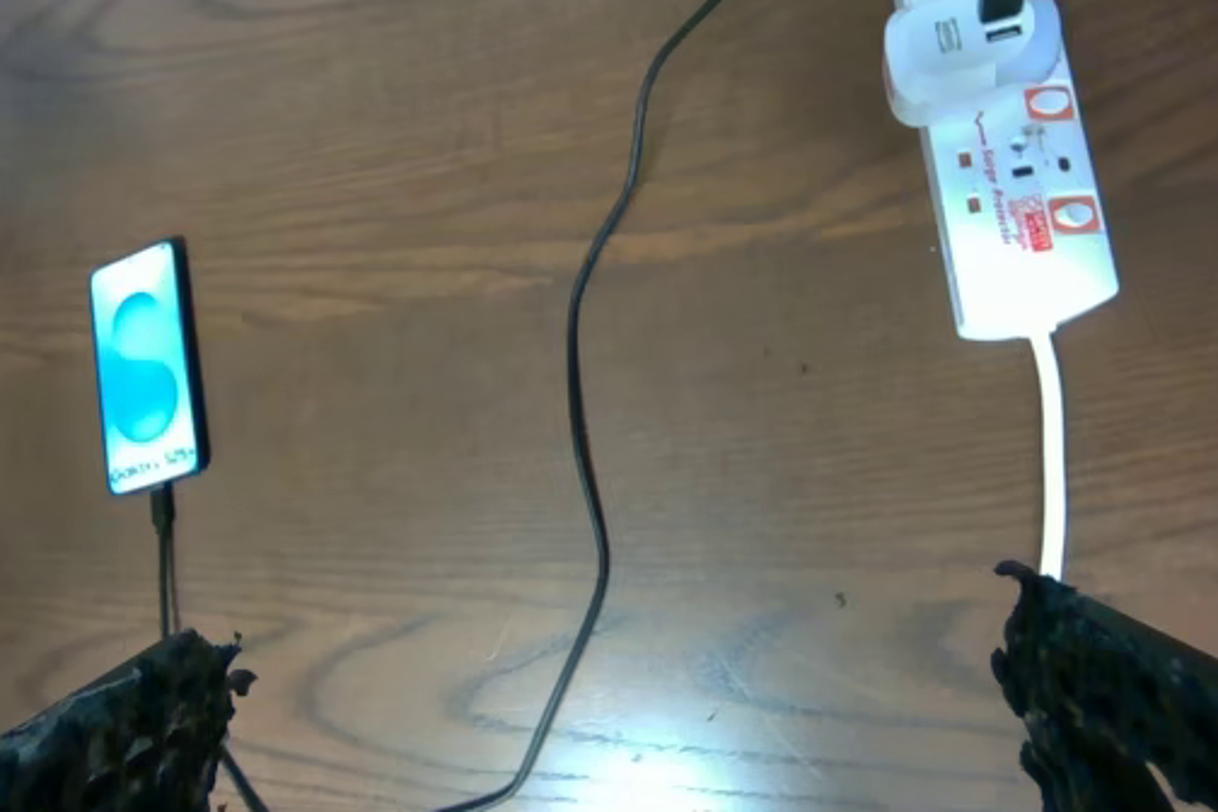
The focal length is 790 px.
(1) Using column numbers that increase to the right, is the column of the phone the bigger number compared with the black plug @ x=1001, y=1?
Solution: no
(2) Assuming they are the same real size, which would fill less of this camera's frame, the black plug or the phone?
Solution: the phone
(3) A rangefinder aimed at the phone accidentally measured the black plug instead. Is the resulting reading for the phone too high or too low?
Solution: too low
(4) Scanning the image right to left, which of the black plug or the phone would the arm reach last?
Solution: the phone
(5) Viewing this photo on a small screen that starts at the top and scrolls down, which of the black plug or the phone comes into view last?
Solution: the phone
